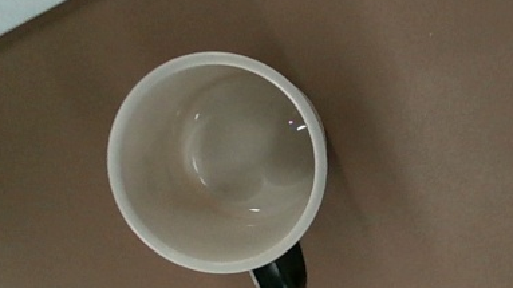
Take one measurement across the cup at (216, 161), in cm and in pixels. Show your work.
Physical size ≈ 9.7 cm
Opposite edges: (196, 269), (237, 55)
Apparent size = √((237 − 196)² + (269 − 55)²) = 218 px
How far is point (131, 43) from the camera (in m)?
0.301
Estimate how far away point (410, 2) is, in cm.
28.9
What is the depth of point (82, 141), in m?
0.310
